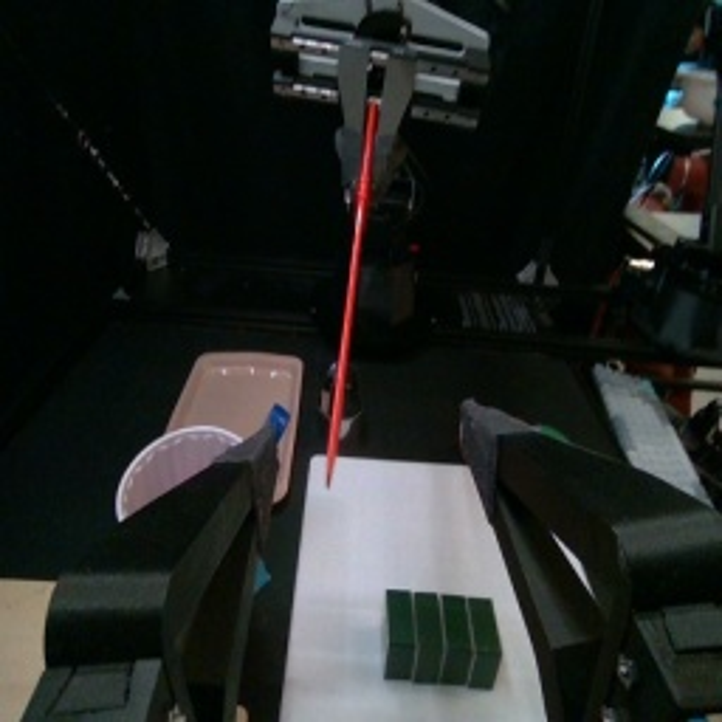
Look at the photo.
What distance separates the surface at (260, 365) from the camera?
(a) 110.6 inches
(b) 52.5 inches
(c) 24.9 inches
c
